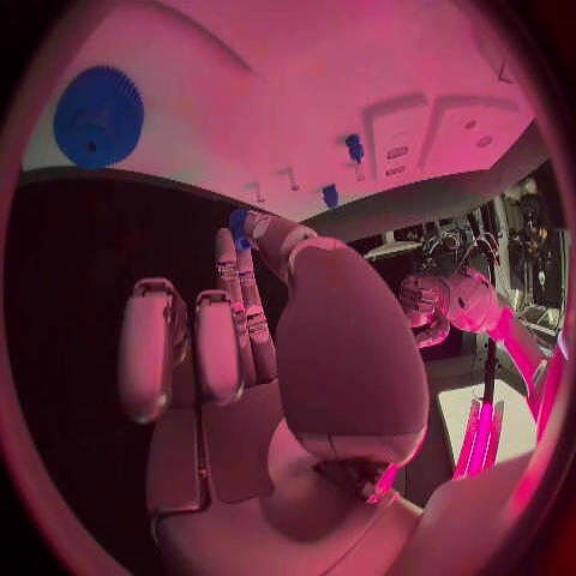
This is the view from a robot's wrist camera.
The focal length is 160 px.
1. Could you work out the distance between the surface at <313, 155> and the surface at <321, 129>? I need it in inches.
approx 1.2 in
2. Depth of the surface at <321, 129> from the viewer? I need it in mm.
It's about 105 mm away.
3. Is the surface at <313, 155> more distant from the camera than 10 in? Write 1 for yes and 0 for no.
0
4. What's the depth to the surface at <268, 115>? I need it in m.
Depth: 0.088 m.
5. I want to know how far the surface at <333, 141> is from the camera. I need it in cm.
Roughly 11.9 cm.
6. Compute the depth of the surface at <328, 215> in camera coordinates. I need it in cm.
Somewhere near 31.0 cm.
